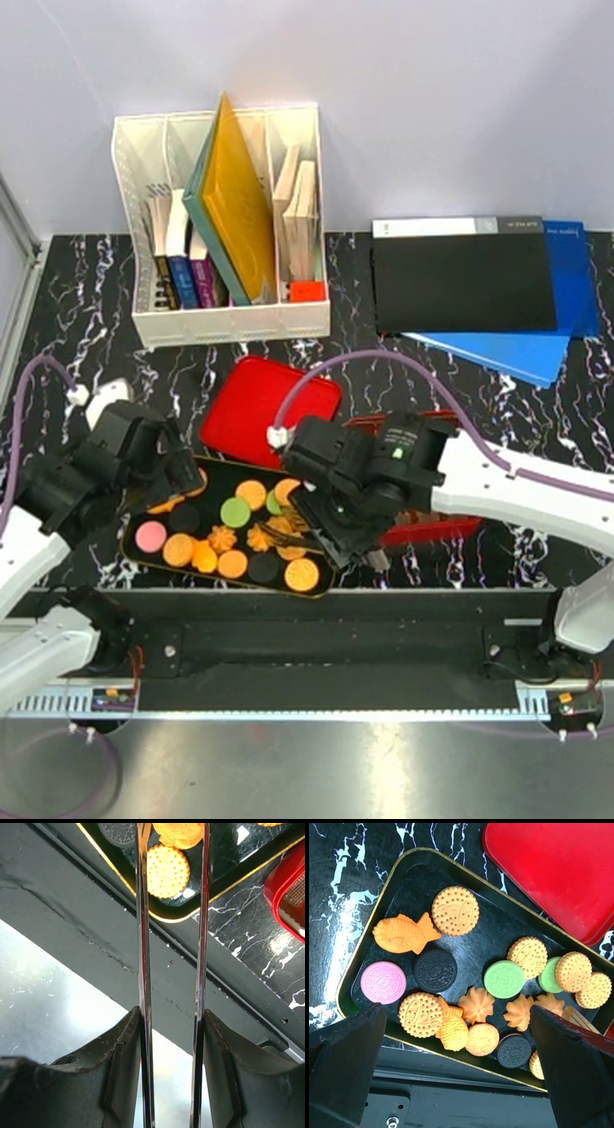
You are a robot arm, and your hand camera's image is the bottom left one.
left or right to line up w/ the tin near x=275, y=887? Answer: right
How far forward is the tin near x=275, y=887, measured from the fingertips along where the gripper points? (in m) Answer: approx. 0.109 metres
